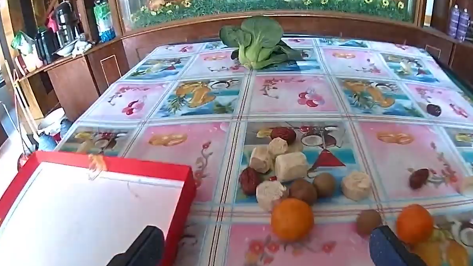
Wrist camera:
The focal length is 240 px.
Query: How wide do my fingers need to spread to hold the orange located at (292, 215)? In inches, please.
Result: 1.2 inches.
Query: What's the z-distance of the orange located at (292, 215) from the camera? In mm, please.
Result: 169 millimetres.
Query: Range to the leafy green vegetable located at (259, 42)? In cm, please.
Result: 39.3 centimetres.
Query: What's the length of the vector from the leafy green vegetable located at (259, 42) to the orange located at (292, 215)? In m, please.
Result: 0.334 metres.
